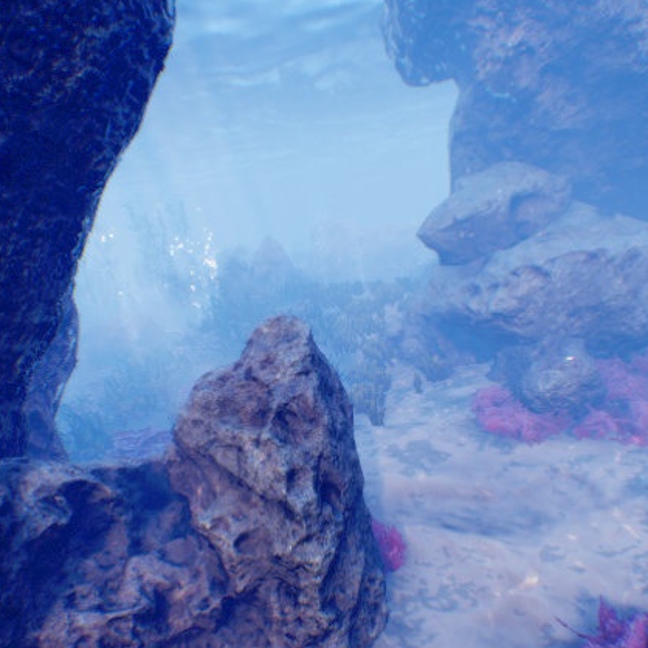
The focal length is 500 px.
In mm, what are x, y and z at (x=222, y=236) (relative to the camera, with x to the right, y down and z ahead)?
(-13661, -11258, 69350)

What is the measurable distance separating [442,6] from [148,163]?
39176 mm

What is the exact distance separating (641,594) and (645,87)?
1042cm

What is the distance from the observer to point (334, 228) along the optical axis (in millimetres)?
37933

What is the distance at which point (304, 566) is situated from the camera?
444cm

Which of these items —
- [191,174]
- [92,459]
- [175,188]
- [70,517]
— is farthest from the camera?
[175,188]

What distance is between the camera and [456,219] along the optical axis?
1343 cm

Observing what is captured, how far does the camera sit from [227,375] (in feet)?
17.5

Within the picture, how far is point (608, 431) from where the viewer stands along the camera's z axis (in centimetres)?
1007

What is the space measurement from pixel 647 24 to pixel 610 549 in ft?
33.9

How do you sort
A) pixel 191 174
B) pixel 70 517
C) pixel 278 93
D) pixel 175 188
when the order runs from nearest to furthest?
pixel 70 517, pixel 278 93, pixel 191 174, pixel 175 188

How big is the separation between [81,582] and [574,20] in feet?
45.9

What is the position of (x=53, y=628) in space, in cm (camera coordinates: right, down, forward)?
(-248, 280, 421)

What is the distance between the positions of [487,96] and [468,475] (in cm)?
1011

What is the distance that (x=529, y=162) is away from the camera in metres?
14.3

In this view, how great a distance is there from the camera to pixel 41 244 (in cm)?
446

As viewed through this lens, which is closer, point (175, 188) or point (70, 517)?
point (70, 517)

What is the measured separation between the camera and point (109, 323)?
25036 mm

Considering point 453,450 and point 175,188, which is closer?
point 453,450

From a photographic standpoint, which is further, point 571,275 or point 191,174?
point 191,174

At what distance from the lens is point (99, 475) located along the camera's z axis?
5541mm

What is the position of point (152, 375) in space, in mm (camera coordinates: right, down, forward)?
(-6118, 1962, 17692)

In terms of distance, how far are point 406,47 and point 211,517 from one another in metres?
13.8
